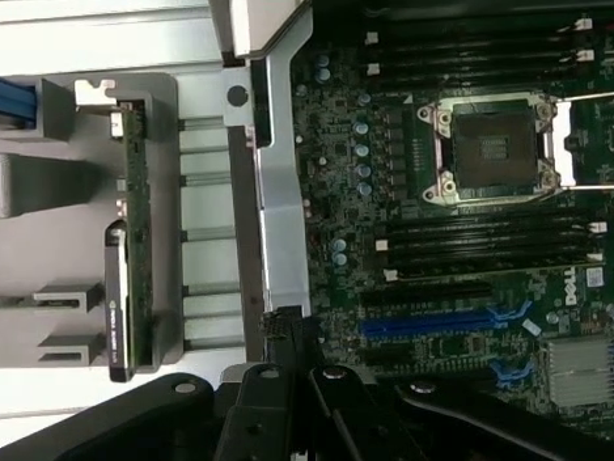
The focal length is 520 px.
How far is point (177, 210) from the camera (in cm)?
36.4
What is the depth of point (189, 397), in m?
0.10
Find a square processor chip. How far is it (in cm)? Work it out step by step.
Position in the image: (494, 143)
Edge pixels: (453, 150), (537, 146)
Span in the image = sqrt((537 - 453)^2 + (150 - 146)^2) = 84 px
True span ≈ 5.8 cm
Depth = focal length * true span / span in the image = 520 * 5.8 / 84 = 35.9 cm
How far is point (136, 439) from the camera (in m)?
0.09
